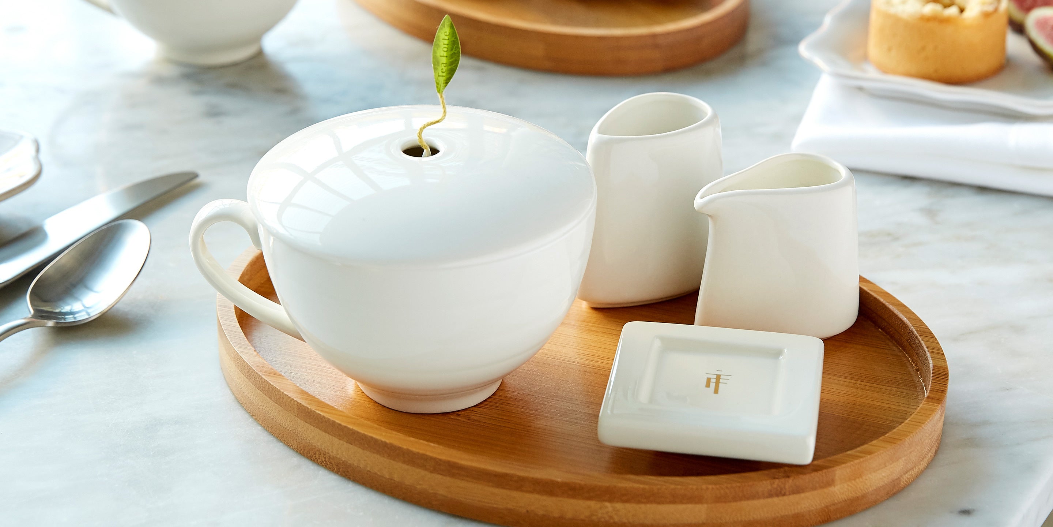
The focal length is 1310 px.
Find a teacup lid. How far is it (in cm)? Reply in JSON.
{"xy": [419, 194], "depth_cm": 37.7}
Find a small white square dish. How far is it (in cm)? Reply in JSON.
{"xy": [714, 393], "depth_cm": 40.2}
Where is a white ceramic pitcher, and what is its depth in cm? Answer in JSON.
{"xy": [650, 198], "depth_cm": 47.4}
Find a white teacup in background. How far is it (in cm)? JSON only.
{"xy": [415, 248], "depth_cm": 36.6}
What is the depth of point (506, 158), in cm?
39.3
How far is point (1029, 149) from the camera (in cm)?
60.3
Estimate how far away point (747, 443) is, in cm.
38.4
